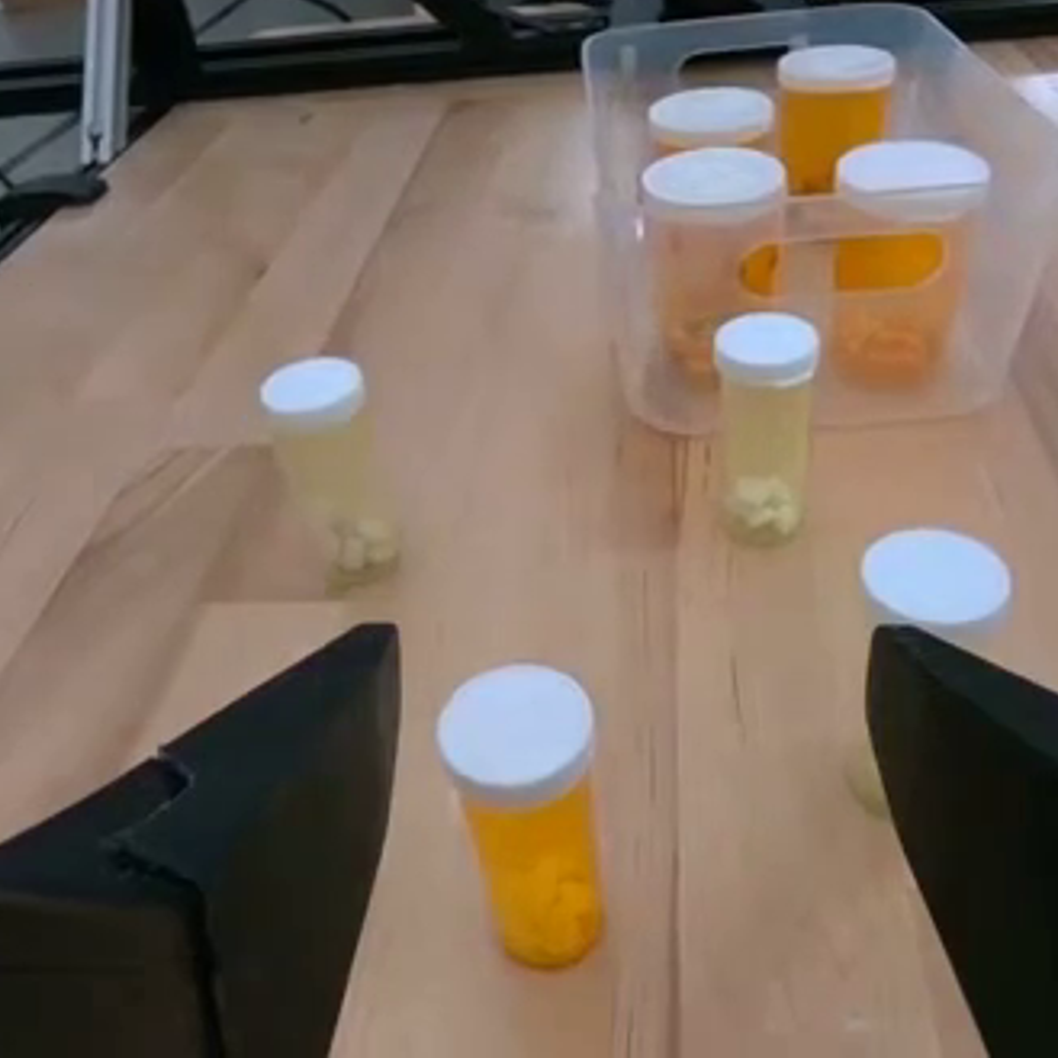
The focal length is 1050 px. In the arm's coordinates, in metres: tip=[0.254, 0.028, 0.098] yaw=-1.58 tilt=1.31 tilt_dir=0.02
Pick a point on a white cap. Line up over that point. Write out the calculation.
White cap: pixel (516, 715)
Spot straight below the gripper: below the picture
Offset right in the picture ≈ -0.021 m
Offset up in the picture ≈ 0.035 m
Picture right, in the arm's axes = (cos(yaw), sin(yaw)) = (cos(-1.58), sin(-1.58)) = (-0.009, -1.000)
Picture up, in the arm's axes = (-sin(yaw), cos(yaw)) = (1.000, -0.009)
Move = offset right × picture right + offset up × picture up = -0.021 × (-0.009, -1.000) + 0.035 × (1.000, -0.009) = (0.035, 0.021) m
New position = tip + move = (0.254, 0.028) + (0.035, 0.021) = (0.289, 0.049) m
Length of the move = √(0.035² + 0.021²) = 0.041 m
Lined up to begin with (within 0.02 m)? 0.041 ≥ 0.02, so no
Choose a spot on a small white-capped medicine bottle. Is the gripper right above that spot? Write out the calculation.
Small white-capped medicine bottle: pixel (310, 393)
Spot straight below the gripper: below the picture
Offset right in the picture ≈ -0.076 m
Offset up in the picture ≈ 0.146 m
Picture right, in the arm's axes = (cos(yaw), sin(yaw)) = (cos(-1.58), sin(-1.58)) = (-0.009, -1.000)
Picture up, in the arm's axes = (-sin(yaw), cos(yaw)) = (1.000, -0.009)
Move = offset right × picture right + offset up × picture up = -0.076 × (-0.009, -1.000) + 0.146 × (1.000, -0.009) = (0.147, 0.075) m
New position = tip + move = (0.254, 0.028) + (0.147, 0.075) = (0.401, 0.103) m
Length of the move = √(0.147² + 0.075²) = 0.165 m
Lined up (within 0.02 m)? 0.165 ≥ 0.02, so no
